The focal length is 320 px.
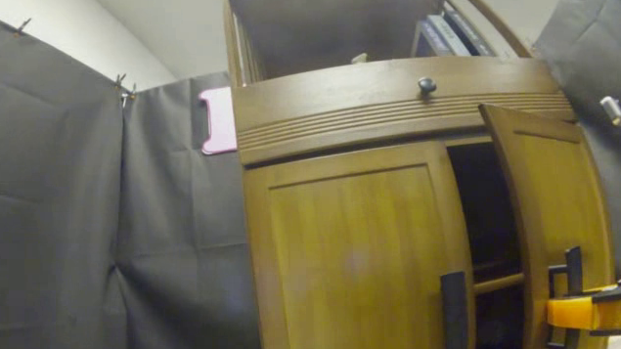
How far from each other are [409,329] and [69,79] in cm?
145.0

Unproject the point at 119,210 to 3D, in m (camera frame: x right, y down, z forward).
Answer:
(-0.709, 0.132, 1.007)

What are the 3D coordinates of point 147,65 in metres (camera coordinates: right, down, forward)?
(-1.435, -1.220, 2.480)

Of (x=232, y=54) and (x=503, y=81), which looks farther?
(x=232, y=54)

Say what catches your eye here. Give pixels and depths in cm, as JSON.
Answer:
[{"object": "brown wooden shoe cabinet", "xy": [358, 103], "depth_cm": 46.0}, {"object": "open shelf", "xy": [347, 24], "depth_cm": 89.3}]

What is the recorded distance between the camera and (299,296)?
1.203 feet

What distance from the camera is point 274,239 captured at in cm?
39.4

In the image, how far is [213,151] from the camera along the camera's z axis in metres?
1.11

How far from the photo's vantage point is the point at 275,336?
35.1 cm

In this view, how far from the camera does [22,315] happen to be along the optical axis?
45.1cm

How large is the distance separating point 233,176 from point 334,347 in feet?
2.66

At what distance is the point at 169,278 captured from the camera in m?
0.90

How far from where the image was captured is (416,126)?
0.43 meters

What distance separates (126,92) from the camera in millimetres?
1296

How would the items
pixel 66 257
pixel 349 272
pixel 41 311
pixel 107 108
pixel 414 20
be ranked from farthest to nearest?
pixel 107 108
pixel 414 20
pixel 66 257
pixel 41 311
pixel 349 272

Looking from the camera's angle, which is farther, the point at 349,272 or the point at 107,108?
the point at 107,108

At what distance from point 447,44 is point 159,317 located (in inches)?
49.22

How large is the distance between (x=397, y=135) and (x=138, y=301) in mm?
986
